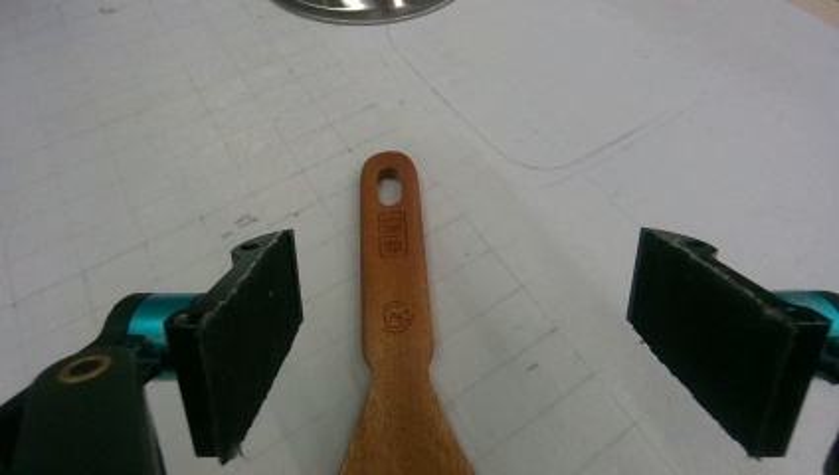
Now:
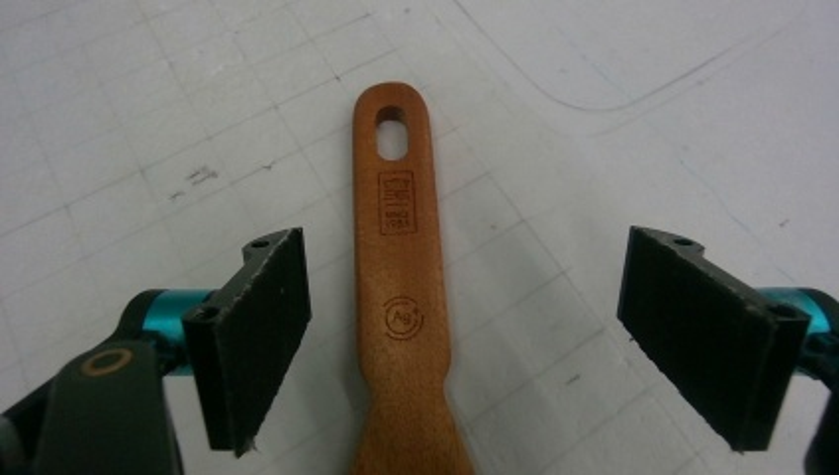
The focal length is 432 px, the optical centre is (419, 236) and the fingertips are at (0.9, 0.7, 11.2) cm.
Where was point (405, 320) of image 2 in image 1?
[399, 318]
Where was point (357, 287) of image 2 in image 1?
[362, 297]
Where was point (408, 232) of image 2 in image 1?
[401, 255]
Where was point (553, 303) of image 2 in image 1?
[515, 310]
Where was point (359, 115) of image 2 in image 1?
[365, 175]
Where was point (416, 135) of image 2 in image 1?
[407, 187]
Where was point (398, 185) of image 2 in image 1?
[394, 222]
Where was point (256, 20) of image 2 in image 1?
[289, 111]
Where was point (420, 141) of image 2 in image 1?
[410, 191]
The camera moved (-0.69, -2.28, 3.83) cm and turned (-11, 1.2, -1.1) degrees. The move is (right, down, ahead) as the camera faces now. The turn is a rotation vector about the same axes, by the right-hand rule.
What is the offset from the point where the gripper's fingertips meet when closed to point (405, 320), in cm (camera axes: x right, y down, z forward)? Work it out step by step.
Match in image 1: (399, 318)
Lens distortion: small
With the camera's turn undone = (399, 318) rotated by (11, -1.2, 1.1) degrees = (390, 234)
Disparity in y = 234 - 320 = -86 px
Pixels from centre = 234 - 236 = -2 px
Depth = (focal length × move down - pixels from centre × move ahead) / disparity = (432 × (-2.28) - (-2) × 3.83) / (-86) = (-984.96 - (-7.66)) / (-86) = -977.3 / (-86) = 11.4 cm
Right of the camera = (x - centre x) × depth / focal length = (405 - 419) × 11.4 / 432 = -0.4 cm
Down from the camera = (y - centre y) × depth / focal length = (320 - 236) × 11.4 / 432 = 2.2 cm
Offset = (right, down, depth) - fingertips = (-0.4, 2.2, 11.4) - (0.9, 0.7, 11.2) = (-1.3, 1.5, 0.2) cm
If I closed now, would that point be between the fingertips? maybe
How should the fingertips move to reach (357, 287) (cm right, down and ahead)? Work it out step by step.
Match in image 1: (362, 297)
Lens distortion: small
With the camera's turn undone = (362, 297) rotated by (11, -1.2, 1.1) degrees = (353, 213)
Disparity in y = 213 - 287 = -74 px
Pixels from centre = 213 - 236 = -23 px
Depth = (focal length × move down - pixels from centre × move ahead) / disparity = (432 × (-2.28) - (-23) × 3.83) / (-74) = (-984.96 - (-88.09)) / (-74) = -896.87 / (-74) = 12.1 cm
Right of the camera = (x - centre x) × depth / focal length = (357 - 419) × 12.1 / 432 = -1.7 cm
Down from the camera = (y - centre y) × depth / focal length = (287 - 236) × 12.1 / 432 = 1.4 cm
Offset = (right, down, depth) - fingertips = (-1.7, 1.4, 12.1) - (0.9, 0.7, 11.2) = (-2.6, 0.7, 0.9) cm
If I closed now, would that point be between the fingertips? maybe
